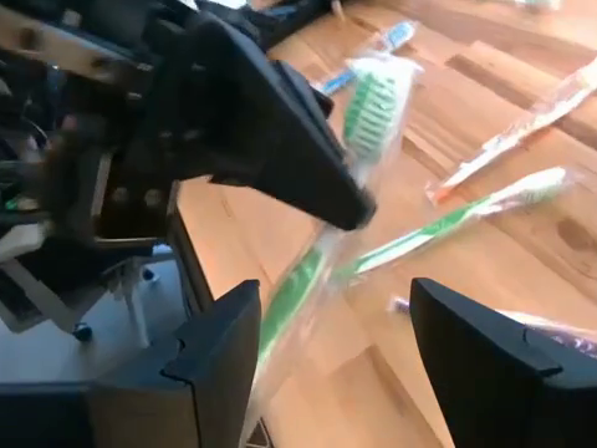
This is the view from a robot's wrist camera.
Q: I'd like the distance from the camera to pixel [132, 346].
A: approximately 140.6 centimeters
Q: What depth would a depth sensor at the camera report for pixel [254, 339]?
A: approximately 9.6 centimeters
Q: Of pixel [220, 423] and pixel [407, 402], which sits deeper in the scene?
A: pixel [407, 402]
